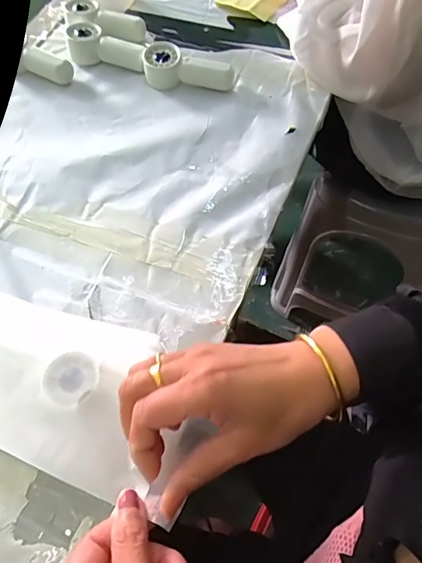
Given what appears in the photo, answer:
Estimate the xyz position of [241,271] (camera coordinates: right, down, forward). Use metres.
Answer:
(0.029, -0.009, 0.411)

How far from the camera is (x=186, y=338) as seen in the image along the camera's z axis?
1.229 feet

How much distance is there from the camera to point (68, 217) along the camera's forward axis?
44.9cm

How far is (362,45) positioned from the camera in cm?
48.6

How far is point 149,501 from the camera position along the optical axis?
0.932 ft

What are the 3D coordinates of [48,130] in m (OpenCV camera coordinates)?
(-0.196, -0.182, 0.526)

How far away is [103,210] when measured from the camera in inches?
17.78

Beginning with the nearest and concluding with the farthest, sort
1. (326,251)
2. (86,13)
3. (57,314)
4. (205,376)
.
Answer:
(205,376)
(57,314)
(86,13)
(326,251)

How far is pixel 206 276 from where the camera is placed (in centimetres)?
41.2

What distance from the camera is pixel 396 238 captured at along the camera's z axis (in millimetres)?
811

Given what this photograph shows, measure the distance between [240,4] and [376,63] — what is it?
24.3 cm

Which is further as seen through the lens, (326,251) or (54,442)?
(326,251)

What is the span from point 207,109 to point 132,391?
14.69 inches

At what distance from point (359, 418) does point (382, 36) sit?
407 millimetres

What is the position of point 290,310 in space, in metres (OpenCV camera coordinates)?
(0.207, 0.075, 1.139)

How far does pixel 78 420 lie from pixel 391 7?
0.508 metres

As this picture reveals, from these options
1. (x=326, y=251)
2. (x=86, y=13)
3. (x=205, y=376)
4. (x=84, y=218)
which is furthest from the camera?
(x=326, y=251)

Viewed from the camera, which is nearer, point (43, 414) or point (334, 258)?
point (43, 414)

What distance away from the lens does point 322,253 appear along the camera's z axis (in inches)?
49.92

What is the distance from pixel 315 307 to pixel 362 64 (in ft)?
2.208

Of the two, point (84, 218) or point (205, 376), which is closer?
point (205, 376)

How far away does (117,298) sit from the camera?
0.398m

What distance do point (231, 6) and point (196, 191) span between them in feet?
1.102
